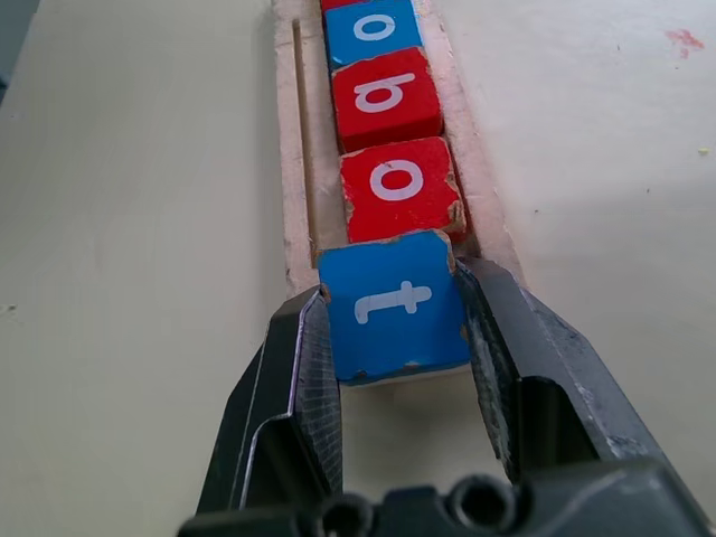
> dist the point at x=511, y=435 to the point at x=298, y=19, in centimetres? Digits only.
15.6
> dist the point at x=661, y=411 to the point at x=641, y=345, in centimetres? Digits only.
1.6
> dist the point at x=344, y=218 to the point at x=273, y=200, in centimetres? Digits only.
2.6
> Say which is nearer to the lens: the point at x=641, y=345 or the point at x=298, y=19.
point at x=641, y=345
